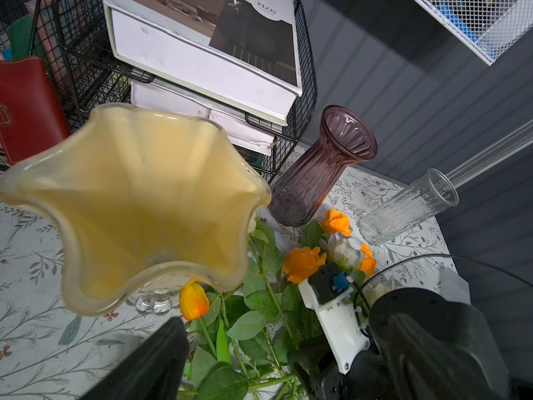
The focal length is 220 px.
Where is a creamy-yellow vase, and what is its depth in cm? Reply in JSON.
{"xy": [132, 208], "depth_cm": 20.6}
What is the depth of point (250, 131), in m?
0.288
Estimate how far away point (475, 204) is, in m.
0.688
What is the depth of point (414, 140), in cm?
64.4
